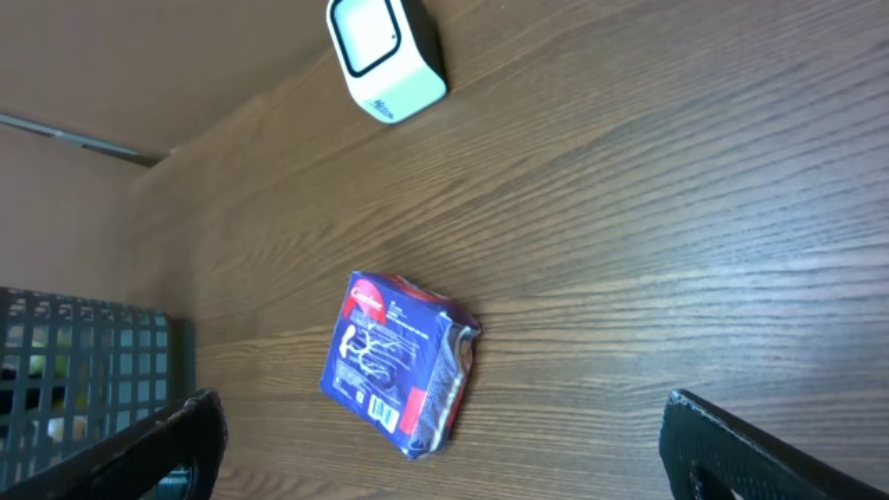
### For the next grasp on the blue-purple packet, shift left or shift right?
Left.

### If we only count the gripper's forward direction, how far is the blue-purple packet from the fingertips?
8.8 inches.

